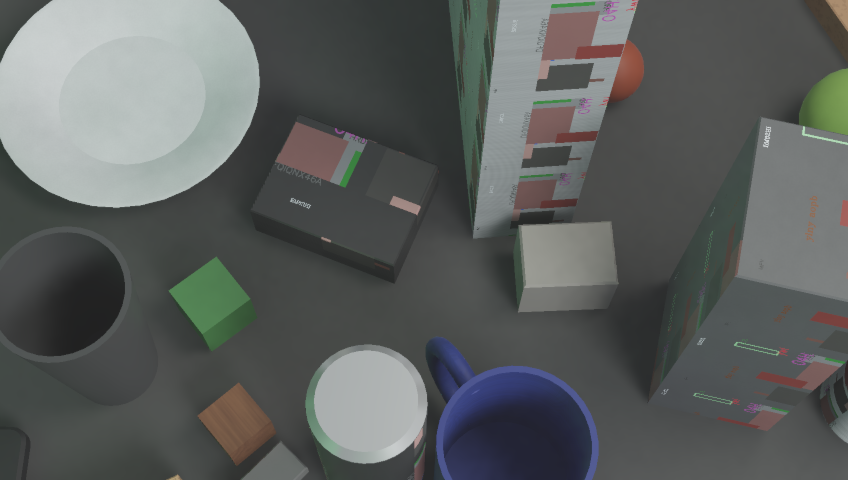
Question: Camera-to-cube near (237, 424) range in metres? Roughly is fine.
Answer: 0.63

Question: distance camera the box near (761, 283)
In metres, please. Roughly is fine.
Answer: 0.48

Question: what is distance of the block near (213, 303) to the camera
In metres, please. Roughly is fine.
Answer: 0.65

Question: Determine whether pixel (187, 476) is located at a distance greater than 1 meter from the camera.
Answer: no

